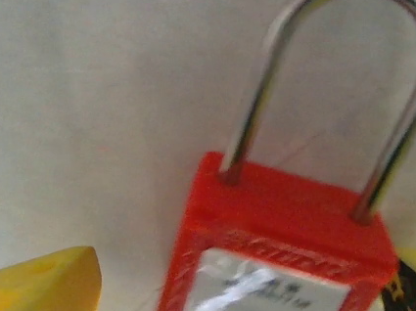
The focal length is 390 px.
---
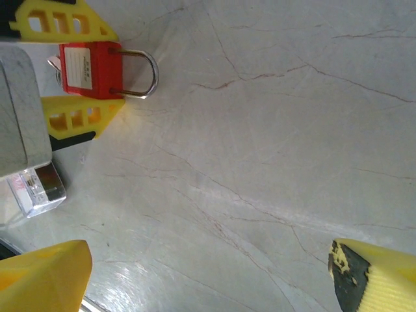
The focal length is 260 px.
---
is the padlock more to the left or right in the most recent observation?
left
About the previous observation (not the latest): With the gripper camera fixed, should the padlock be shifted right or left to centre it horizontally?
left
